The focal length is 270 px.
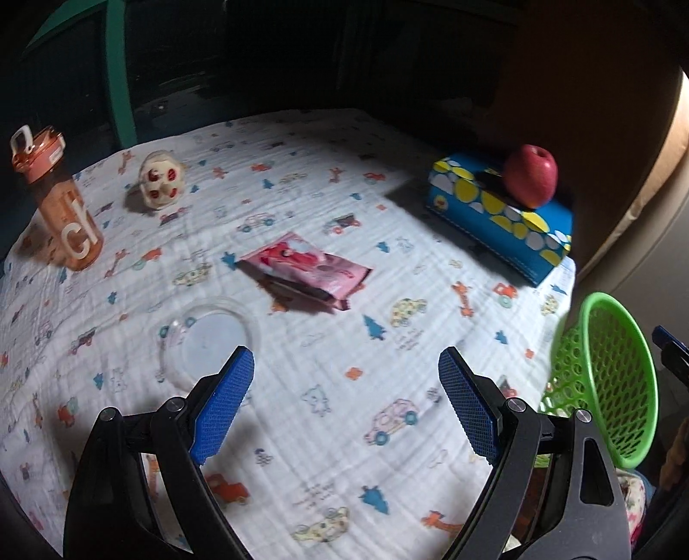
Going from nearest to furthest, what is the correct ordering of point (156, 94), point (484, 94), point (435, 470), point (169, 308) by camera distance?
point (435, 470) → point (169, 308) → point (156, 94) → point (484, 94)

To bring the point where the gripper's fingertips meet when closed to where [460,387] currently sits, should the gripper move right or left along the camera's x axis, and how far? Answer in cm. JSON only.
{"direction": "right", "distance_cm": 4.5}

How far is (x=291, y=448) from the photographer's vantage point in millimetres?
179

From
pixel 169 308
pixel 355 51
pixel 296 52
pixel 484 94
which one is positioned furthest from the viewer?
pixel 355 51

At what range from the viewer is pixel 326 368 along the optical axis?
22.8cm

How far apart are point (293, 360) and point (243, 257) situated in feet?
0.43

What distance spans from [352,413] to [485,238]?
29.4 centimetres

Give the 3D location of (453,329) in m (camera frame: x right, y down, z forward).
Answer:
(0.115, 0.055, 0.267)

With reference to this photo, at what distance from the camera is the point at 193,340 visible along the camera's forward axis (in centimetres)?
22.3

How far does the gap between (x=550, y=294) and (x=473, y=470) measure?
0.910ft

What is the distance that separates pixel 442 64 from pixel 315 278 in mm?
618

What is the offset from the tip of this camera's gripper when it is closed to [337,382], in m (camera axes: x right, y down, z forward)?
(-0.008, 0.057, 0.091)

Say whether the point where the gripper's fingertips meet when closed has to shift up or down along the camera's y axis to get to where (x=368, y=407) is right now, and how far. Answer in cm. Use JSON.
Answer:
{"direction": "down", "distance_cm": 7.6}

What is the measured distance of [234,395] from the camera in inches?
3.59

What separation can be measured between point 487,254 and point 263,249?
307 millimetres

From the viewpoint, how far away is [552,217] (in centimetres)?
28.7

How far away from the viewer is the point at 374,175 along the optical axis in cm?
44.4

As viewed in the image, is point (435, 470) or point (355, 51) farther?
point (355, 51)

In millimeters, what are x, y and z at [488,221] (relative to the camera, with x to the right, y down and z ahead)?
(194, -78, 321)

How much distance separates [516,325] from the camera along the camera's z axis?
0.27 metres

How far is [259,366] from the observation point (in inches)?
8.66

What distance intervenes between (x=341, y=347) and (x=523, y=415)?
19.2 cm

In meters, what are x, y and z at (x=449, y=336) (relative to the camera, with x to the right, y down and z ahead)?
(0.108, 0.061, 0.260)

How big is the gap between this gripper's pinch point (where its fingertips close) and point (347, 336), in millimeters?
122

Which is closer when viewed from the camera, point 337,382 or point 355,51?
point 337,382

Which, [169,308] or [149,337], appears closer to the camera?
[149,337]

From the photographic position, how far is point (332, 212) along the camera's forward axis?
36.3cm
